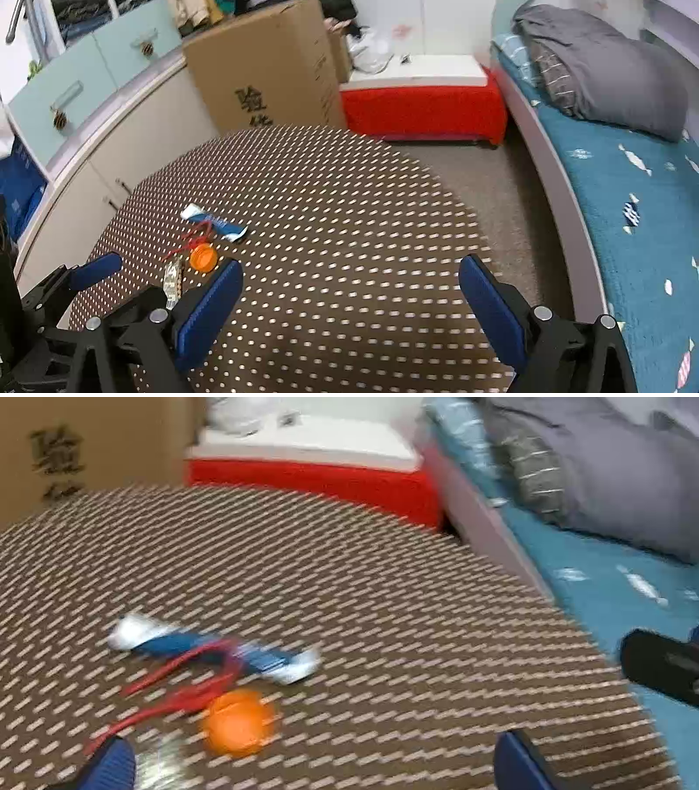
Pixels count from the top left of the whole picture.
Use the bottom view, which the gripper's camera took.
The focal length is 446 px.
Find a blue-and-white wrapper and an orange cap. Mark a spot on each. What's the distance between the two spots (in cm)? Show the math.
Blue-and-white wrapper: at (172, 642), depth ≈ 22.6 cm
Orange cap: at (238, 723), depth ≈ 20.2 cm
Offset across the image ≈ 5.3 cm
Depth offset = 22.6 − 20.2 = 2.4 cm
Distance = √(offset across the image² + depth offset²) = √(5.3² + 2.4²) = 5.8 cm
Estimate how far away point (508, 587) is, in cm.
32.7
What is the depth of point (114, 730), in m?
0.194
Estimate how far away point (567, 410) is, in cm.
110.8
